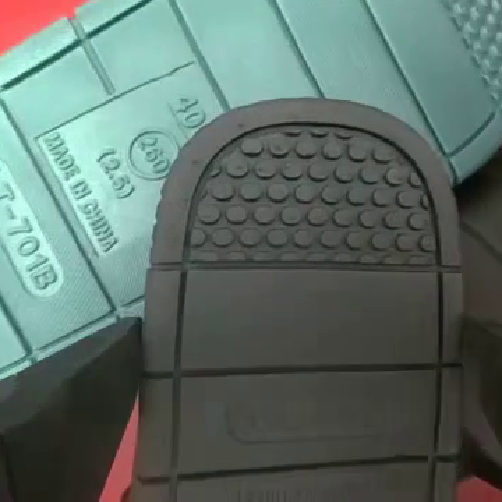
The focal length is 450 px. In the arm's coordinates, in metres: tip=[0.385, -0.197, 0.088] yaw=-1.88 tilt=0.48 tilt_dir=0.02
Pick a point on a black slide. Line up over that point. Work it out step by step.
Black slide: at (300, 321)
Going straight down, the gripper lands at: (312, 330)
Gap right in the image ≈ -0.003 m
Gap up in the image ≈ 0.002 m
Image right, in the arm's axes = (cos(yaw), sin(yaw)) = (cos(-1.88), sin(-1.88)) = (-0.304, -0.953)
Image up, in the arm's axes = (-sin(yaw), cos(yaw)) = (0.953, -0.304)
Move = gap right × image right + gap up × image up = -0.003 × (-0.304, -0.953) + 0.002 × (0.953, -0.304) = (0.003, 0.002) m
Goal = tip + move = (0.385, -0.197) + (0.003, 0.002) = (0.388, -0.195) m
Distance to move = √(0.003² + 0.002²) = 0.004 m
Lined up to begin with (within 0.02 m)? 0.004 < 0.02, so yes
